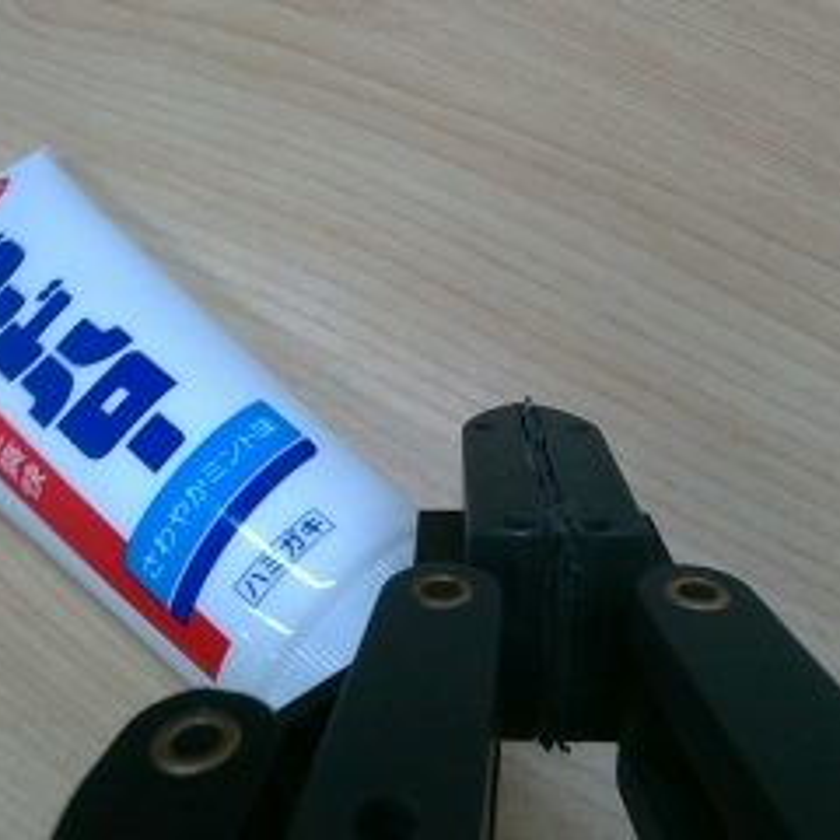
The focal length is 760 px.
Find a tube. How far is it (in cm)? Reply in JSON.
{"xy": [106, 411], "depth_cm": 12.9}
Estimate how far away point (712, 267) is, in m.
0.17
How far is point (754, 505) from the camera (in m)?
0.14
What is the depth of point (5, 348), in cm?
13.5
